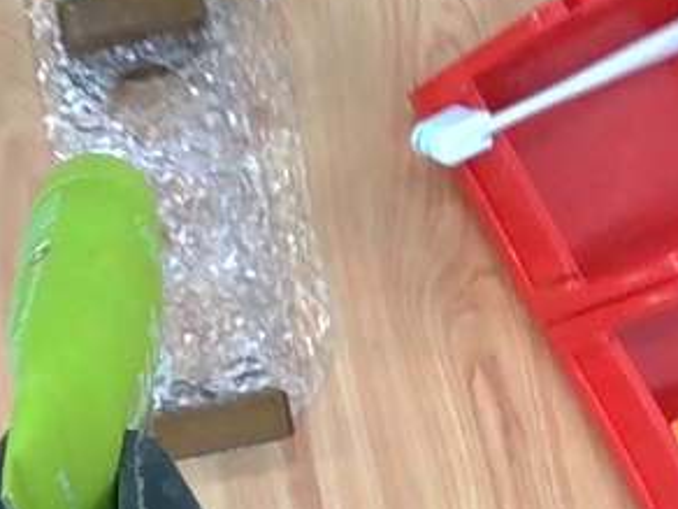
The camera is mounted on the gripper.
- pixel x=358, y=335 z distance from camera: 0.490 m
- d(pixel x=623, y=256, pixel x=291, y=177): 0.153 m
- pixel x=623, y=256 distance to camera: 0.499 m
